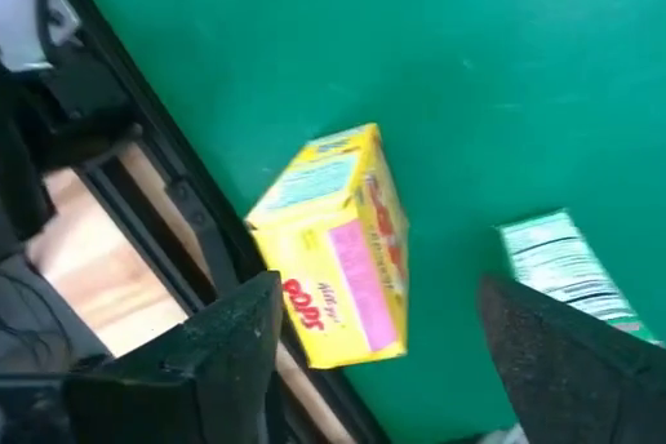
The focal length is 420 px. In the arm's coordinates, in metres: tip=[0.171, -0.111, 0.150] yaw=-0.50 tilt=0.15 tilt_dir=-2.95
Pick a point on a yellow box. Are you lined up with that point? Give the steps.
Yellow box: pixel (337, 248)
Spot straight below the gripper: (390, 131)
Offset right in the picture ≈ -0.017 m
Offset up in the picture ≈ -0.015 m
Picture right, in the arm's axes = (cos(yaw), sin(yaw)) = (cos(-0.50), sin(-0.50)) = (0.878, -0.479)
Picture up, in the arm's axes = (-sin(yaw), cos(yaw)) = (0.479, 0.878)
Move = offset right × picture right + offset up × picture up = -0.017 × (0.878, -0.479) + (-0.015) × (0.479, 0.878) = (-0.022, -0.005) m
Target = tip + move = (0.171, -0.111) + (-0.022, -0.005) = (0.149, -0.116) m
Length of the move = √((-0.022)² + (-0.005)²) = 0.023 m
Lined up (within 0.02 m)? 0.023 ≥ 0.02, so no
